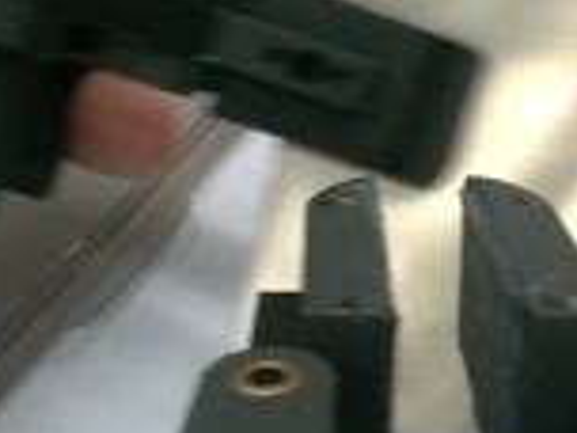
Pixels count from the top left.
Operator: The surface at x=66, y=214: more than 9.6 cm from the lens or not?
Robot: Yes.
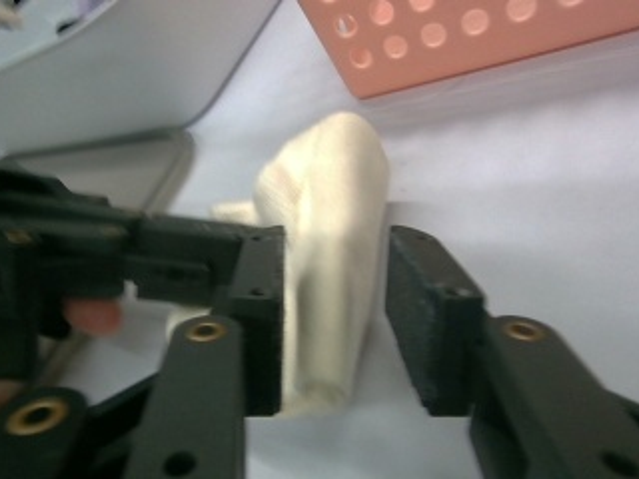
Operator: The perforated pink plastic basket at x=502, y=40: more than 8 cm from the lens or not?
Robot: Yes.
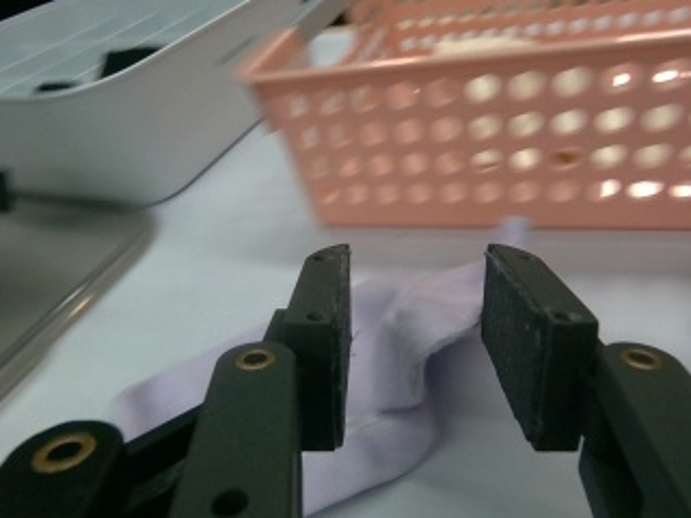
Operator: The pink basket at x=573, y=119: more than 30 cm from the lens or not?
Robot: No.
